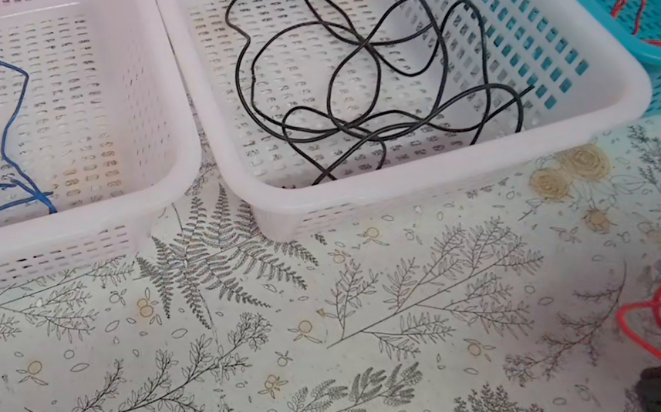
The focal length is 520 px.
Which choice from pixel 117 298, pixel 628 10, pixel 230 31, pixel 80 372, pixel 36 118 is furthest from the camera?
pixel 628 10

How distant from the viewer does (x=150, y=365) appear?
1.022 feet

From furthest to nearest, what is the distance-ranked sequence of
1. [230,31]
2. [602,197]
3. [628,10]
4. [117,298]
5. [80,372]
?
[628,10]
[230,31]
[602,197]
[117,298]
[80,372]

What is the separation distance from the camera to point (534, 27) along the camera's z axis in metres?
0.404

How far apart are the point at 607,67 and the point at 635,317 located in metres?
0.152

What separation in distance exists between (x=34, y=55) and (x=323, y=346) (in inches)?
13.78

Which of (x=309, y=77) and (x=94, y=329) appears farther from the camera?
(x=309, y=77)

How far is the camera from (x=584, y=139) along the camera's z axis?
330mm

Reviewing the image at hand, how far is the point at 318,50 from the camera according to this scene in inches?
18.79

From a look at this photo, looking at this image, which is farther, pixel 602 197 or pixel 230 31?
pixel 230 31

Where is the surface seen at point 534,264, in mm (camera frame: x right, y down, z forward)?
(133, 38, 401)

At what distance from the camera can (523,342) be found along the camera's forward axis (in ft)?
1.207

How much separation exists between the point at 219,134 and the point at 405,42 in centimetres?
26.6

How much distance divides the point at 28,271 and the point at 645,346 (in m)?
0.395

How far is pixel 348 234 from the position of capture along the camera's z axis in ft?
1.274

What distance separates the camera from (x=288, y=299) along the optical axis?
353mm

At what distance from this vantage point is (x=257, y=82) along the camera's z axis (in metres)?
0.445

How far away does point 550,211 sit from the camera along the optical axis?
42.8 centimetres

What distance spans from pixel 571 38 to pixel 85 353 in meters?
0.367

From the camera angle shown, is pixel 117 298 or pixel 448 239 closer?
pixel 117 298

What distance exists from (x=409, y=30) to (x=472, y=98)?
9.6 centimetres

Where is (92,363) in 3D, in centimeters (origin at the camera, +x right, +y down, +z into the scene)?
(-15.1, 9.5, 30.5)

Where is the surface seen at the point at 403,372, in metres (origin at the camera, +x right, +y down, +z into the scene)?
(0.041, 0.097, 0.342)
